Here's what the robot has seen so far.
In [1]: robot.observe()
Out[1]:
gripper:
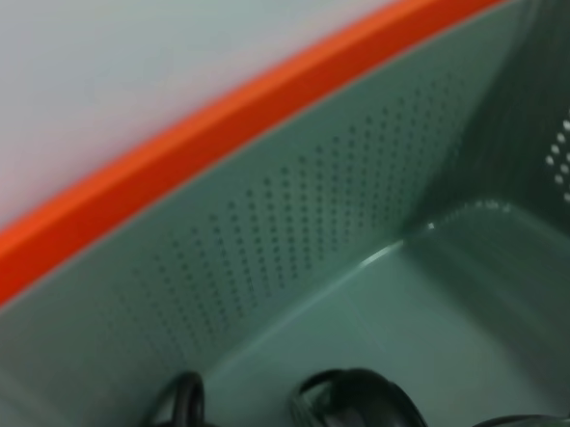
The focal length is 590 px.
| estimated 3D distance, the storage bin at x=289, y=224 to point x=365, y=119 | 0.066m |
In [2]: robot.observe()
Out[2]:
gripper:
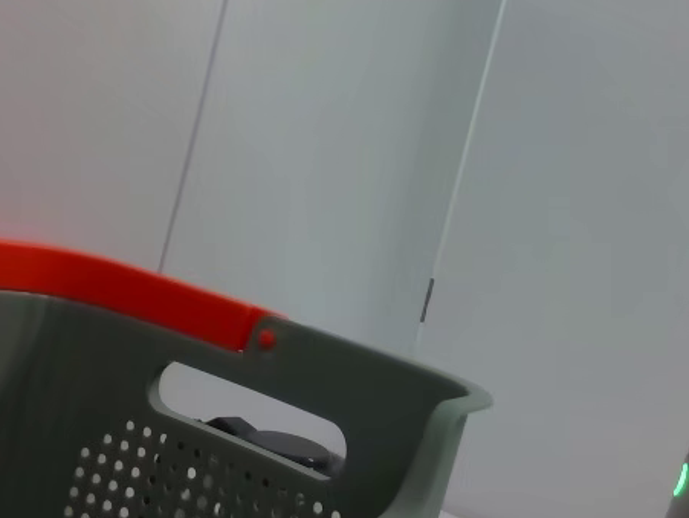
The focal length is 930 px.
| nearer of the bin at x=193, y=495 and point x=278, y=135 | the bin at x=193, y=495 |
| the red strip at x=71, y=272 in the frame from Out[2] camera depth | 0.479m |
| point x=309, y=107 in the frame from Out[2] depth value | 0.662m |
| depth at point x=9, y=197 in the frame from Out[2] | 0.463m |
